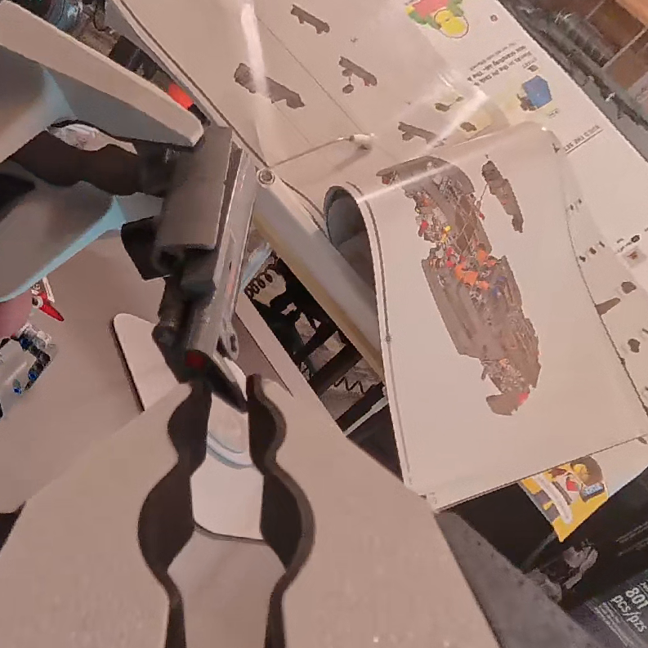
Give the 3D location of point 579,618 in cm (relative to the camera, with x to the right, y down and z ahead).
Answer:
(21.2, 24.9, 54.8)

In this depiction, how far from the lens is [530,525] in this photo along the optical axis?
1.325 metres

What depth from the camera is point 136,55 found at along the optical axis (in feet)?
3.803

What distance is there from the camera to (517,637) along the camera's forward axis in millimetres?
74

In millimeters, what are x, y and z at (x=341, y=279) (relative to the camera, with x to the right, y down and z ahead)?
(10, -25, 456)

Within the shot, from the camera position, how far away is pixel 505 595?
0.081m

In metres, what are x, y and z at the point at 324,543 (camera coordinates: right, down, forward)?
(0.000, 0.030, 0.086)

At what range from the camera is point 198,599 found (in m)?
0.376

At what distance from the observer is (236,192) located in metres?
0.161

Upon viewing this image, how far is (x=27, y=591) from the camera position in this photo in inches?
2.83

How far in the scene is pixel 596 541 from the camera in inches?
23.29

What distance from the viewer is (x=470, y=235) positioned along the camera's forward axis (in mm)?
465
